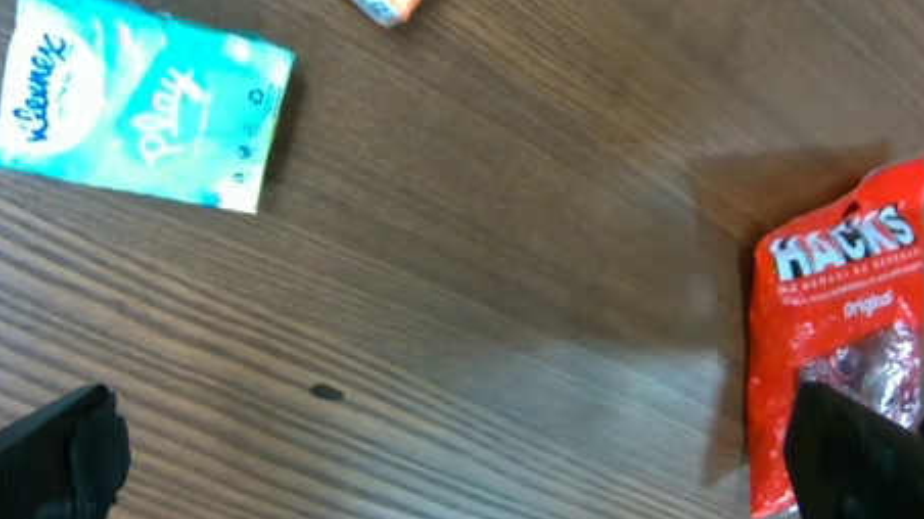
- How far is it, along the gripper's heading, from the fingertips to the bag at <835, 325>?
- The bag at <835, 325> is 0.176 m ahead.
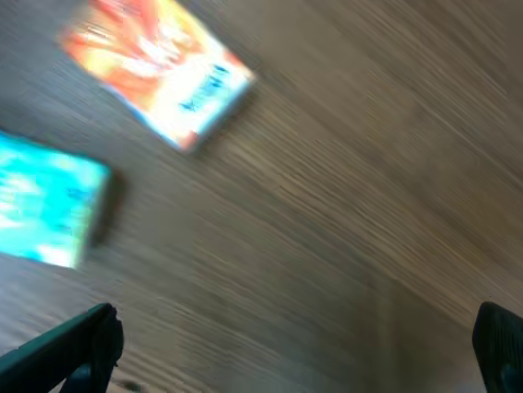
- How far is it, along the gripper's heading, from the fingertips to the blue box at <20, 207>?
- The blue box at <20, 207> is 0.064 m ahead.
